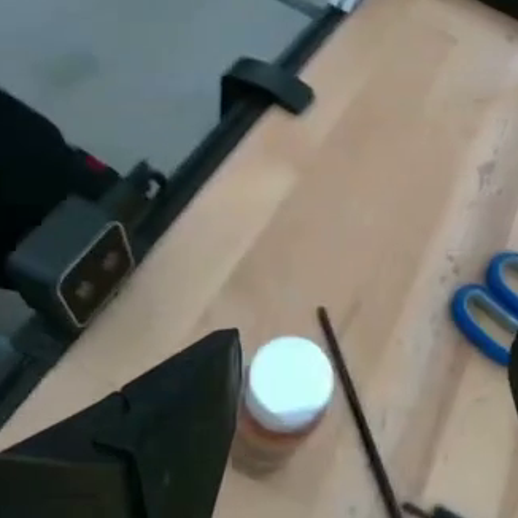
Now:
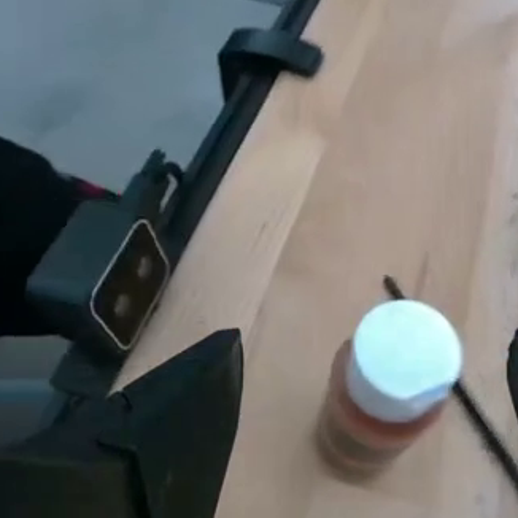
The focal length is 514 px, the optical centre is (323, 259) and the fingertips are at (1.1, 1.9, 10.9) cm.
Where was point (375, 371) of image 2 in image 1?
[261, 389]
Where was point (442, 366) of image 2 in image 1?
[316, 394]
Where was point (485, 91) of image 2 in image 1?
[450, 157]
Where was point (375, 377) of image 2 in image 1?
[260, 393]
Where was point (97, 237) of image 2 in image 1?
[74, 230]
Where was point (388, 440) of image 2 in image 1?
[270, 444]
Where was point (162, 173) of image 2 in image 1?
[144, 181]
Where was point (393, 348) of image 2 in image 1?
[279, 374]
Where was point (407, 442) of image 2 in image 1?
[287, 448]
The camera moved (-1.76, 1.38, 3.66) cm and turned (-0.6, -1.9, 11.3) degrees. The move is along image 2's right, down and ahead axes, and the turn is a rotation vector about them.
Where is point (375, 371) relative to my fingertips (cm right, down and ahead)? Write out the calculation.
In image 1: (261, 389)
Lens distortion: small
Corrected for the turn = (261, 389) rotated by (0.6, 1.9, -11.3) degrees = (304, 391)
Parallax in x = 304 − 375 = -71 px
Pixels from centre = 304 − 323 = -19 px
Depth = (focal length × move right − pixels from centre × move ahead) ÷ parallax = (514 × (-1.76) − (-19) × 3.66) ÷ (-71) = (-904.64 − (-69.54)) ÷ (-71) = -835.1 ÷ (-71) = 11.8 cm
Right of the camera = (x − centre x) × depth ÷ focal length = (375 − 323) × 11.8 ÷ 514 = 1.2 cm
Down from the camera = (y − centre y) × depth ÷ focal length = (371 − 259) × 11.8 ÷ 514 = 2.6 cm
From the fingertips = (right, down, depth) − fingertips = (1.2, 2.6, 11.8) − (1.1, 1.9, 10.9) = (0.1, 0.7, 0.9) cm
Would the fingertips close on that exact spot? maybe
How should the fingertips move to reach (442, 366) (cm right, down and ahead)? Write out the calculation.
In image 1: (316, 394)
Lens distortion: small
Corrected for the turn = (316, 394) rotated by (0.6, 1.9, -11.3) degrees = (359, 386)
Parallax in x = 359 − 442 = -83 px
Pixels from centre = 359 − 323 = 36 px
Depth = (focal length × move right − pixels from centre × move ahead) ÷ parallax = (514 × (-1.76) − 36 × 3.66) ÷ (-83) = (-904.64 − 131.76) ÷ (-83) = -1036.4 ÷ (-83) = 12.5 cm
Right of the camera = (x − centre x) × depth ÷ focal length = (442 − 323) × 12.5 ÷ 514 = 2.9 cm
Down from the camera = (y − centre y) × depth ÷ focal length = (366 − 259) × 12.5 ÷ 514 = 2.6 cm
From the fingertips = (right, down, depth) − fingertips = (2.9, 2.6, 12.5) − (1.1, 1.9, 10.9) = (1.8, 0.7, 1.6) cm
Would the fingertips close on that exact spot? maybe
